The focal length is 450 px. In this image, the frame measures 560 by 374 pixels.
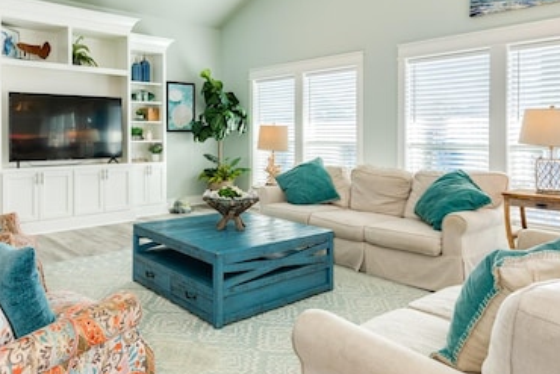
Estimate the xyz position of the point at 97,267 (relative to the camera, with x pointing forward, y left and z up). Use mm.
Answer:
(3857, 1603, -697)

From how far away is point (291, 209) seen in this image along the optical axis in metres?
4.55

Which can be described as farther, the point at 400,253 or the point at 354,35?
the point at 354,35

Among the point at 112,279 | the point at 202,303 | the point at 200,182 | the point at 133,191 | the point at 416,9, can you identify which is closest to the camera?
the point at 202,303

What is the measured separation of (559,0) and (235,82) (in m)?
4.28

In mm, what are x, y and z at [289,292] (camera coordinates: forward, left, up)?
(3250, -46, -714)

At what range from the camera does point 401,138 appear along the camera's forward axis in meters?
5.18

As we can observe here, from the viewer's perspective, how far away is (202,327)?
2.83m

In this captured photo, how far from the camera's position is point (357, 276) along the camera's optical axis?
156 inches

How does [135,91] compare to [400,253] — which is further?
[135,91]

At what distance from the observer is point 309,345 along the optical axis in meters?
1.41

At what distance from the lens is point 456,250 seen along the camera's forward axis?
3.56 metres

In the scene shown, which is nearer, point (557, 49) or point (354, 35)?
point (557, 49)

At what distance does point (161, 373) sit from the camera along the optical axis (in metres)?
2.31

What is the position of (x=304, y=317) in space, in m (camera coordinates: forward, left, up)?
(1.46, -0.07, -0.39)

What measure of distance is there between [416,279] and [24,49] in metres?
4.74

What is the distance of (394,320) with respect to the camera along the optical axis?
6.49ft

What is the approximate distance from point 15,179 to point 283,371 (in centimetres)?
388

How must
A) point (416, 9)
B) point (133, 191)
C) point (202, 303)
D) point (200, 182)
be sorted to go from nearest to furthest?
point (202, 303)
point (416, 9)
point (133, 191)
point (200, 182)

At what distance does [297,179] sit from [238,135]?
2577 millimetres

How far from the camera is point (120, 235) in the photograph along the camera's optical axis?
500 centimetres

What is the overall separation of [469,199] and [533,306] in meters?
2.94

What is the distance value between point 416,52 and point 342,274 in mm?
2531
